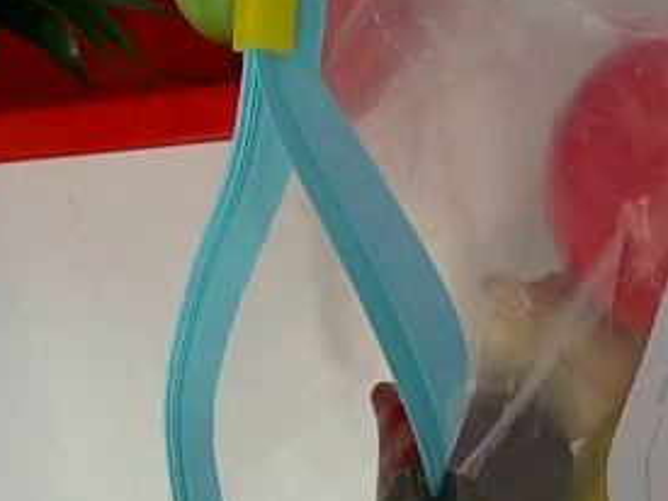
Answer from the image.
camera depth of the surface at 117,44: 12 inches.
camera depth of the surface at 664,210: 8 inches.
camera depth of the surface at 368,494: 13 inches.
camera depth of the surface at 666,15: 10 inches.
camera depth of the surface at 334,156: 6 inches.
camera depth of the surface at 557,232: 9 inches.
